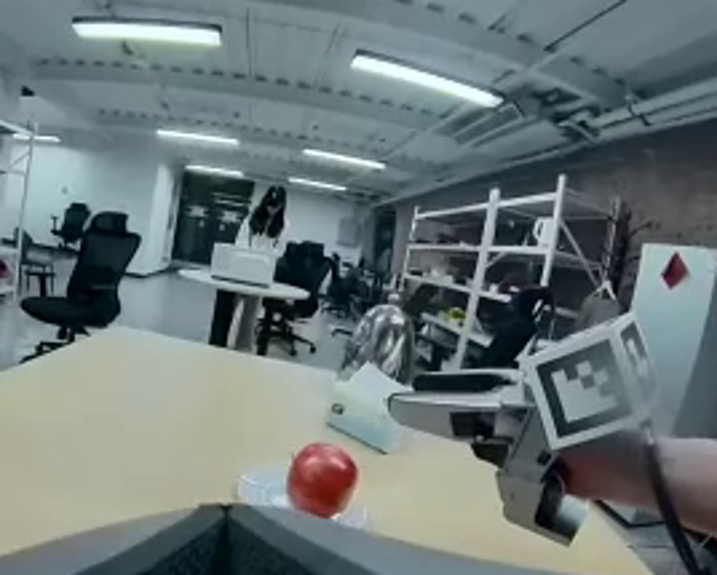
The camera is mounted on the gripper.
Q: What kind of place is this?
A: An office or workshop space
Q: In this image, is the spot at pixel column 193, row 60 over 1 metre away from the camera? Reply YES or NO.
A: YES
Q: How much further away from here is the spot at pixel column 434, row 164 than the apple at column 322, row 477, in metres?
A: 5.17 metres
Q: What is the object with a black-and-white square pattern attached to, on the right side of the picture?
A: A hand-held gripper
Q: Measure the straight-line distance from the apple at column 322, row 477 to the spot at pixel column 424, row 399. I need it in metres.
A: 0.14 metres
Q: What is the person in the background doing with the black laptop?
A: The laptop is white, not black.
